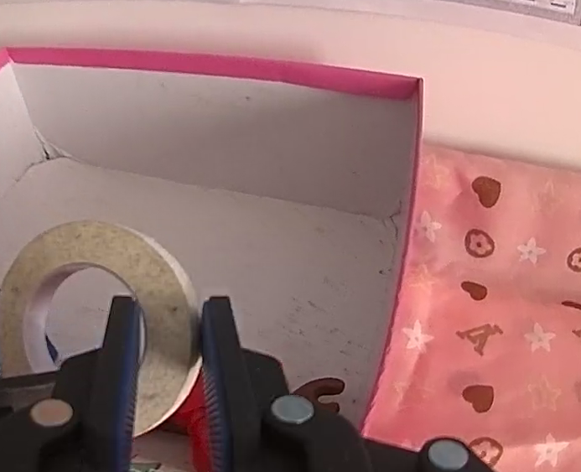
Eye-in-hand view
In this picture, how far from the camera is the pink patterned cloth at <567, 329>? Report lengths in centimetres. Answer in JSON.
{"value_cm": 28.0}
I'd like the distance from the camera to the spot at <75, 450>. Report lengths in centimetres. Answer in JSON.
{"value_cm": 7.1}
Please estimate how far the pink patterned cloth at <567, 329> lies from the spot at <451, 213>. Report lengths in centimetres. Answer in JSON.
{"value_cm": 10.6}
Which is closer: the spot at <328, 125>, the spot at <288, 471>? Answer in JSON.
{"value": "spot at <288, 471>"}
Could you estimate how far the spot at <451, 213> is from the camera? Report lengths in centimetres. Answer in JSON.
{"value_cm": 31.5}
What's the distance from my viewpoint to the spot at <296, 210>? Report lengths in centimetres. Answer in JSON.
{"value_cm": 34.1}
